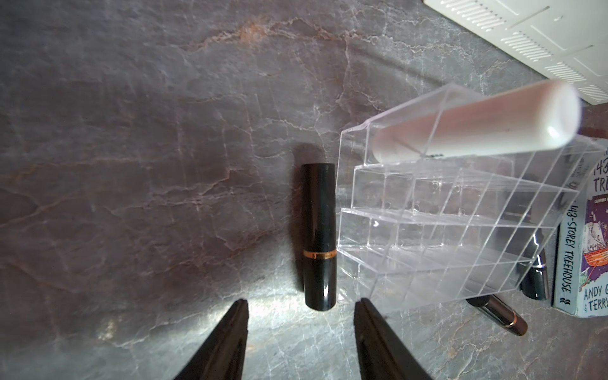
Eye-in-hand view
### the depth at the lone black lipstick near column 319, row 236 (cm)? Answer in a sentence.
The lone black lipstick near column 319, row 236 has a depth from the camera of 11.9 centimetres.

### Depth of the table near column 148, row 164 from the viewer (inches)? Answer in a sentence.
Along the camera's viewing axis, the table near column 148, row 164 is 4.0 inches out.

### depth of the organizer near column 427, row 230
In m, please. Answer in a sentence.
The camera sees the organizer near column 427, row 230 at a depth of 0.173 metres.

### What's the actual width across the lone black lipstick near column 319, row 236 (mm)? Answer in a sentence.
To grasp the lone black lipstick near column 319, row 236, the gripper must open about 19 millimetres.

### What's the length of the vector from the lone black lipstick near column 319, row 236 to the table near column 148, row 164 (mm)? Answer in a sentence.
The Euclidean distance from the lone black lipstick near column 319, row 236 to the table near column 148, row 164 measures 93 millimetres.

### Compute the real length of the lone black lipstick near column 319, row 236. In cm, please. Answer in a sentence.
Judging from the image, the lone black lipstick near column 319, row 236 is about 7.8 centimetres long.

